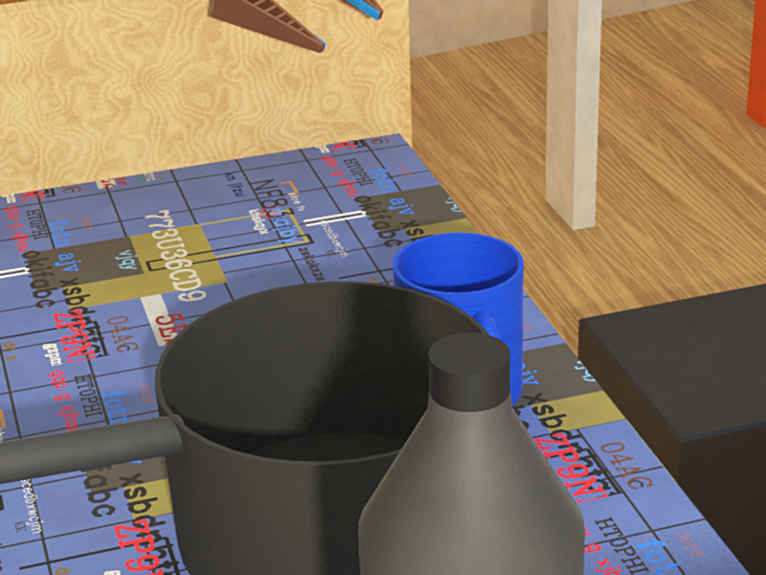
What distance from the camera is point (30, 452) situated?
910 mm

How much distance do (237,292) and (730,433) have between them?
102.3 centimetres

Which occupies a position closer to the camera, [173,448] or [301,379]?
[173,448]

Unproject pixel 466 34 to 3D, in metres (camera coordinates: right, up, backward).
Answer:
(0.194, 0.583, -3.986)

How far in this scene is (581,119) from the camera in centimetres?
307.2

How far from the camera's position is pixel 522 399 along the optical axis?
3.846 feet

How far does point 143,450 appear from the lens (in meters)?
0.94

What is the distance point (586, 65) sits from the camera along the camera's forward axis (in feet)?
9.92

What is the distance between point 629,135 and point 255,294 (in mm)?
2555

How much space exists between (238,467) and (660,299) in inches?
82.64

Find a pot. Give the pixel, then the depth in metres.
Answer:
(275, 404), 1.116 metres

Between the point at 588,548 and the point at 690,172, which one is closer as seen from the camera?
the point at 588,548

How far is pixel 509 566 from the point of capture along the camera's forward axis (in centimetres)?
63.3

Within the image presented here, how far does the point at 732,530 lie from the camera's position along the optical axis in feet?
7.35

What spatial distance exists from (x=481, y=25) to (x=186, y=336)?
119.63 inches

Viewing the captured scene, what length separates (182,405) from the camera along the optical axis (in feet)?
3.44

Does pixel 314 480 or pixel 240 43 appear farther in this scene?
pixel 240 43

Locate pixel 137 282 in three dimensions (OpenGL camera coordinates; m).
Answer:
(-0.190, 0.004, -1.334)
